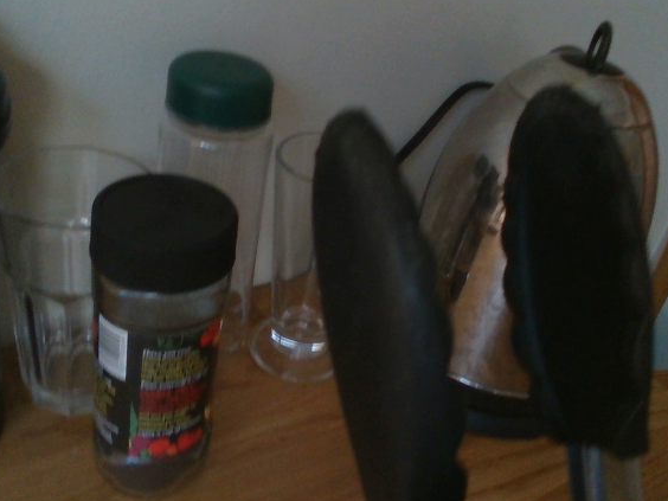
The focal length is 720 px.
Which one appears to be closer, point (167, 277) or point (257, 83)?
point (167, 277)

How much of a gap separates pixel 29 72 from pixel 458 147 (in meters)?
0.261

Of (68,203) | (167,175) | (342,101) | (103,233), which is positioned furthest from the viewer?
(342,101)

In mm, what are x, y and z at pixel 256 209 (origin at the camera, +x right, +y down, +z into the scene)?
(-48, -26, 441)

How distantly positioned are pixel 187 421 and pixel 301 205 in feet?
0.463

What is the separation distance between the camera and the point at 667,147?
2.711 ft

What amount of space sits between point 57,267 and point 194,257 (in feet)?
0.328

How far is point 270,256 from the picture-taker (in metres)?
0.554

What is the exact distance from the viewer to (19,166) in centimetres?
40.3

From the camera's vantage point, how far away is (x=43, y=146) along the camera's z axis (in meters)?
0.411

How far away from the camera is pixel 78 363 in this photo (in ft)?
1.347

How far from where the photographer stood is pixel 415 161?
0.597m

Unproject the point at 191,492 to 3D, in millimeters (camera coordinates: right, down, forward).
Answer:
(-79, 134, 402)

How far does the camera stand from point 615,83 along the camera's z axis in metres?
0.431

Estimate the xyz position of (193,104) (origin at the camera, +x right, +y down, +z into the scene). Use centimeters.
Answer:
(-7.6, -7.9, 38.5)

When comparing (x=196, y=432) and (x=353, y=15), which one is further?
(x=353, y=15)

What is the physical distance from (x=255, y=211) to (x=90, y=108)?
0.113 meters

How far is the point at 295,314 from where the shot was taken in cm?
49.8

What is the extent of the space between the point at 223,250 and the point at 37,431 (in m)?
0.176

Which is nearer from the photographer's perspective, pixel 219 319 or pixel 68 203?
pixel 219 319

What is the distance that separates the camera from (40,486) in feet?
1.256

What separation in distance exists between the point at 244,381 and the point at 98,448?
0.117 metres

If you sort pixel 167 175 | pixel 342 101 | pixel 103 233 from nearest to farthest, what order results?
pixel 103 233 → pixel 167 175 → pixel 342 101
